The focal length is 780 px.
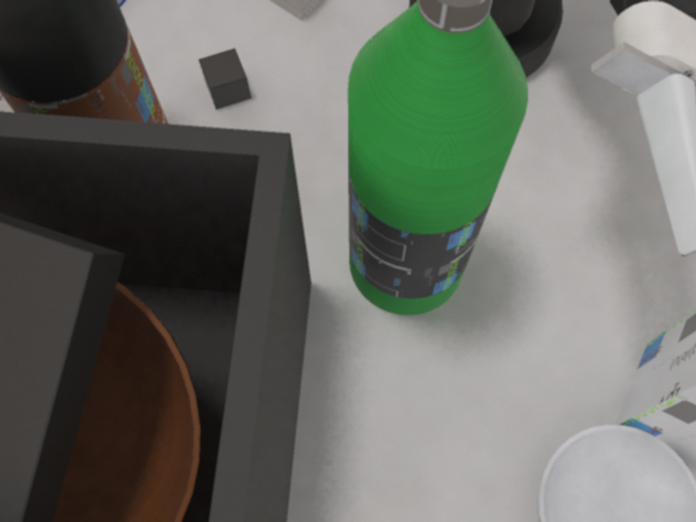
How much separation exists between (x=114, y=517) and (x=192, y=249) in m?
0.167

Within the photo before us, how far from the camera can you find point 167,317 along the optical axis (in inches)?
22.75

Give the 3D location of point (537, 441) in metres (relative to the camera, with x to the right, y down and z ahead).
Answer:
(0.133, 0.127, 0.547)

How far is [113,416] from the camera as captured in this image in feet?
1.542

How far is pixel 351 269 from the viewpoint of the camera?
579mm

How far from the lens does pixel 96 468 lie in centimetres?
47.0

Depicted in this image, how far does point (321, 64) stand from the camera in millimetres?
660

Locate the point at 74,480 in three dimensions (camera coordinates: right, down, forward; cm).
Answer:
(-16.2, 13.0, 47.0)

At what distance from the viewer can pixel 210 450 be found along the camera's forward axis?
544 millimetres

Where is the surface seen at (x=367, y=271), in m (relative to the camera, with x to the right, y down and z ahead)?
(0.013, 0.007, 0.531)

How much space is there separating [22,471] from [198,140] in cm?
17.0

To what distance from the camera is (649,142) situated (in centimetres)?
41.1

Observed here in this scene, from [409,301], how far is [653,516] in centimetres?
22.0

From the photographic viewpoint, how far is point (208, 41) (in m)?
0.668

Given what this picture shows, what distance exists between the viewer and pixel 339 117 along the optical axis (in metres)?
0.641
